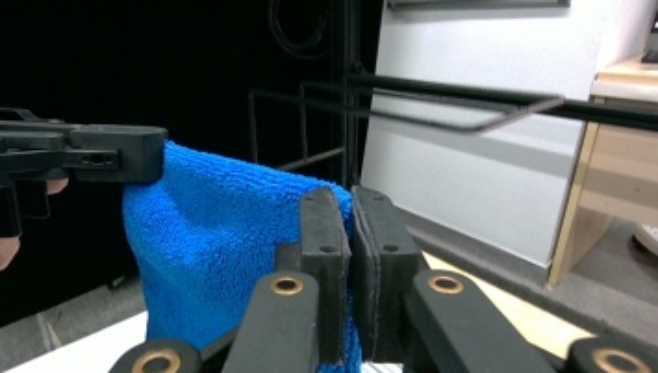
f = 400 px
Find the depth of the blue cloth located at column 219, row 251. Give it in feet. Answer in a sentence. That's 0.5 feet.
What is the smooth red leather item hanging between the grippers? It's fuzzy blue fabric, not red leather.
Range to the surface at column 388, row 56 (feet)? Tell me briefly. Estimated at 5.4 feet.
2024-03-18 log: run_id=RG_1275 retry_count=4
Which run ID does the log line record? The log line records the run ID RG_1275.
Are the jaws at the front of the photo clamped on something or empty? Clamped on something
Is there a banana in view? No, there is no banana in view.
